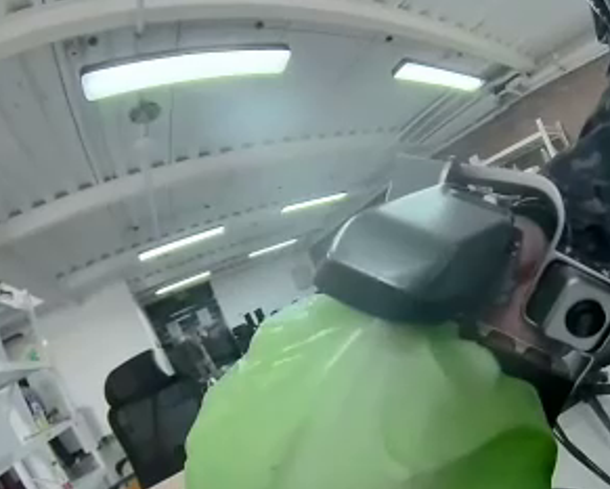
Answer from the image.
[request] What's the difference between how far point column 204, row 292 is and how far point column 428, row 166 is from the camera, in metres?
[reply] 5.29
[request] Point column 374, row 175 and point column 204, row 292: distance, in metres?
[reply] 3.61
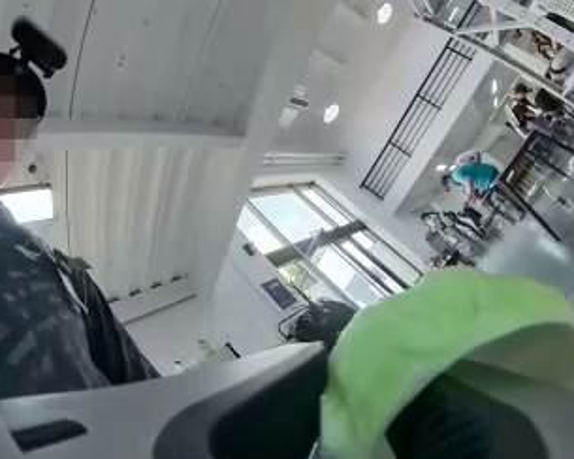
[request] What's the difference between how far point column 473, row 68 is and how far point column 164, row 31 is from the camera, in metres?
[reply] 3.25
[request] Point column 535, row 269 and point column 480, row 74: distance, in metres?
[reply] 5.09
